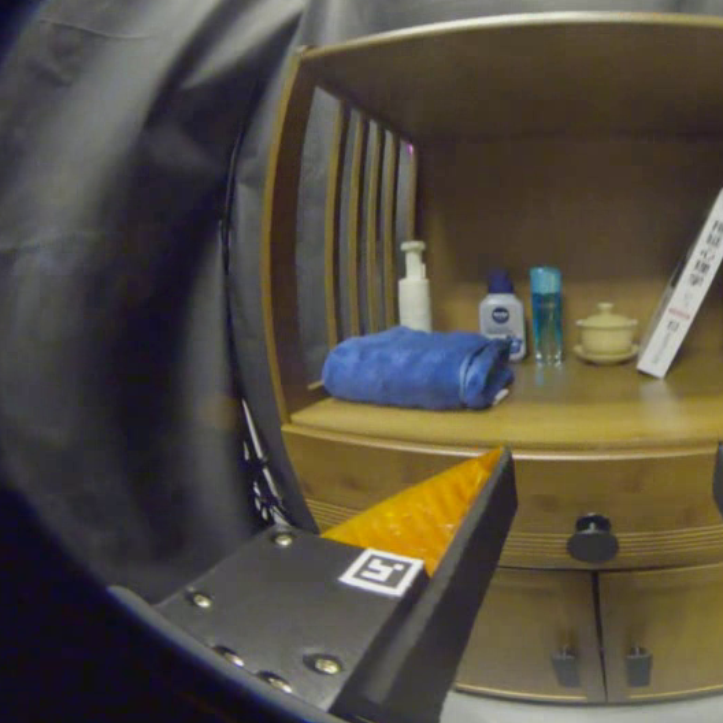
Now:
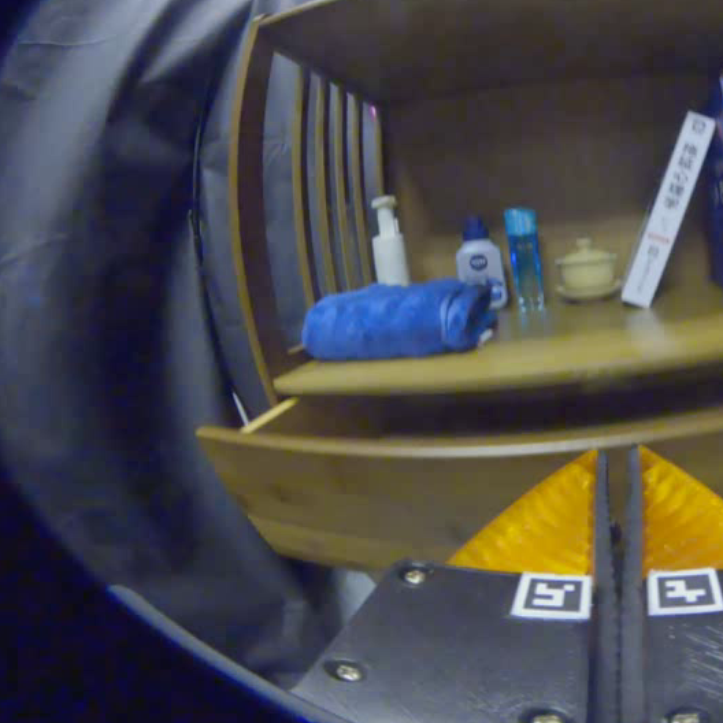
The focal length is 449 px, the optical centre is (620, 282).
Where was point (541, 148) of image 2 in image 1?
[574, 204]
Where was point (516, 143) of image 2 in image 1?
[550, 196]
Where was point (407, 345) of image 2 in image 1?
[424, 398]
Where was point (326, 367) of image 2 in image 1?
[343, 407]
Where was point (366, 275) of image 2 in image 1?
[389, 315]
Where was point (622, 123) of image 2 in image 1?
[656, 185]
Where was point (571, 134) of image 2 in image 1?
[605, 193]
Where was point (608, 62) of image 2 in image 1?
[648, 123]
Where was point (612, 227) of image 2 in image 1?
[635, 290]
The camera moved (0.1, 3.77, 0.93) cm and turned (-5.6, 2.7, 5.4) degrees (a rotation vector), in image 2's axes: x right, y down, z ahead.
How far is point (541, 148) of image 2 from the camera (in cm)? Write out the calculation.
Match in image 1: (574, 204)
Lens distortion: too large to triangulate
Depth by eye ≈ 62.8 cm
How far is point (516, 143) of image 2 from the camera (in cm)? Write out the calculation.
Match in image 1: (550, 196)
Lens distortion: too large to triangulate
Depth by eye ≈ 62.2 cm
